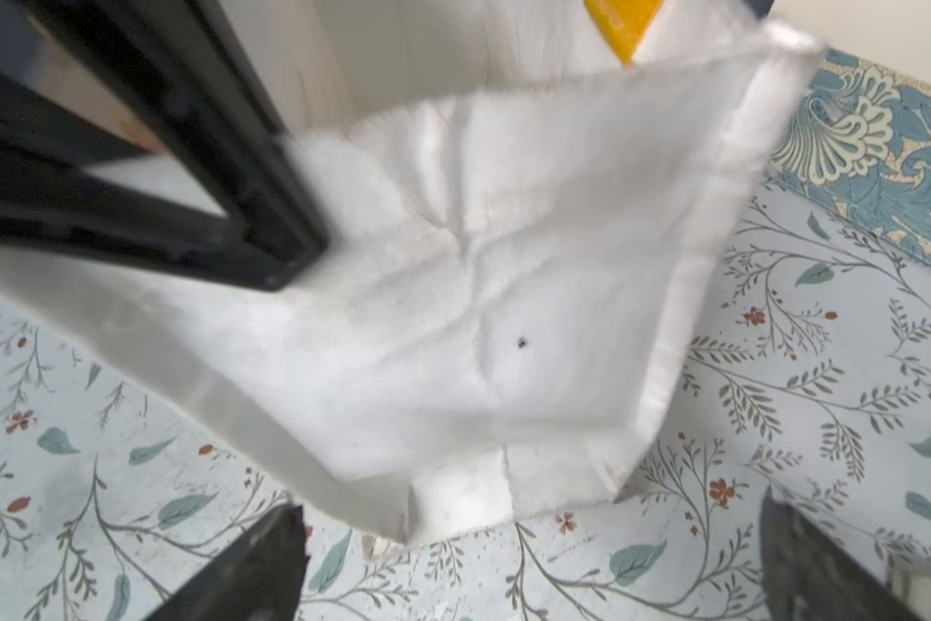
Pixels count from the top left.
Q: What forward distance along the tool axis separates the fingertips from the bag at (x=536, y=94)? Roughly is fine.
A: 3 centimeters
